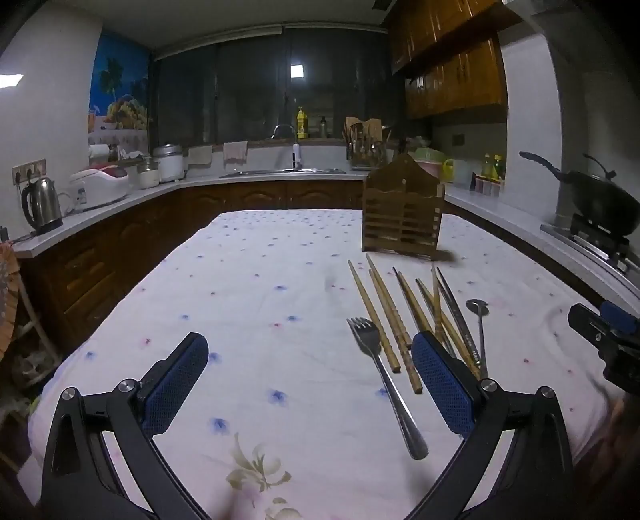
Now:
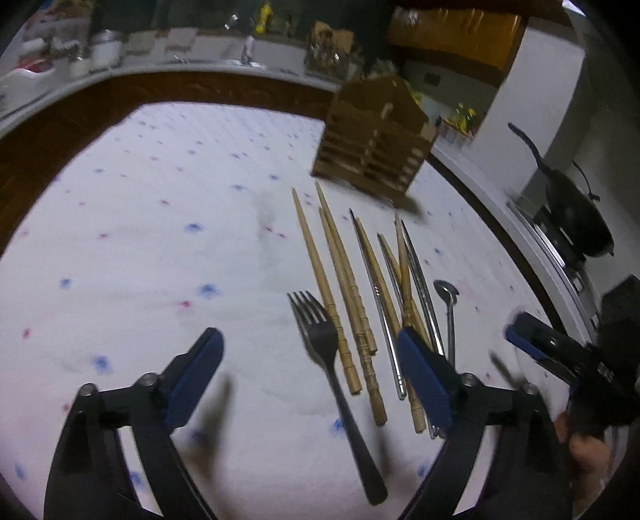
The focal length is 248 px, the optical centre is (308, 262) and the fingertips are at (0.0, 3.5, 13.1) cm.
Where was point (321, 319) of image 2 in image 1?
[367, 326]
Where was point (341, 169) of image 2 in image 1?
[383, 240]
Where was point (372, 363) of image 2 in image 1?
[408, 352]
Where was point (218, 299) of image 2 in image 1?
[299, 323]
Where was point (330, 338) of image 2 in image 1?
[375, 337]
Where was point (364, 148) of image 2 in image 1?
[399, 220]
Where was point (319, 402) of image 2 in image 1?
[369, 377]
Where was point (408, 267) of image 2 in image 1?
[440, 295]
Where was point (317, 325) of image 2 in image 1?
[364, 329]
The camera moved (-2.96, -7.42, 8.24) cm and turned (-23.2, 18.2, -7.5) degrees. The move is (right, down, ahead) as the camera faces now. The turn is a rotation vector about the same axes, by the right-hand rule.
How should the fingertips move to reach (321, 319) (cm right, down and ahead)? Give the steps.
In image 1: (367, 326)
Lens distortion: small
Without the rotation = (367, 326) rotated by (23.2, -18.2, 7.5) degrees = (284, 225)
Disparity in y = 225 − 319 = -94 px
Pixels from centre = 225 − 262 = -37 px
Depth = (focal length × move down − pixels from centre × move ahead) / disparity = (248 × (-7.42) − (-37) × 8.24) / (-94) = (-1840.16 − (-304.88)) / (-94) = -1535.28 / (-94) = 16.3 cm
Right of the camera = (x − centre x) × depth / focal length = (321 − 308) × 16.3 / 248 = 0.9 cm
Down from the camera = (y − centre y) × depth / focal length = (319 − 262) × 16.3 / 248 = 3.7 cm
Offset = (right, down, depth) − fingertips = (0.9, 3.7, 16.3) − (0.0, 3.5, 13.1) = (0.9, 0.2, 3.2) cm
Between the fingers? no
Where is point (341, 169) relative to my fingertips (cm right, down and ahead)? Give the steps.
In image 1: (383, 240)
Lens distortion: too large to triangulate
Estimated depth ≈ 32.6 cm
Right of the camera ≈ 4.6 cm
Down from the camera ≈ -13.0 cm
Offset = (right, down, depth) − fingertips = (4.6, -13.0, 32.6) − (0.0, 3.5, 13.1) = (4.6, -16.5, 19.5) cm
Between the fingers? no
